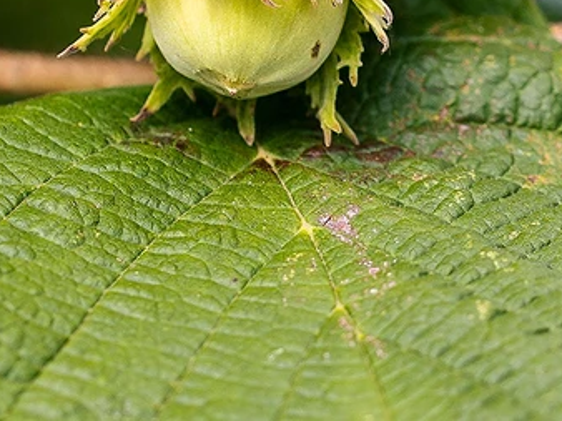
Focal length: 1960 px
Prompt: I'm wondering how far the large green leaf located at <291, 258> is from the unripe nut located at <238, 32>. Give it in centimetres.
Response: The distance is about 1.7 cm.

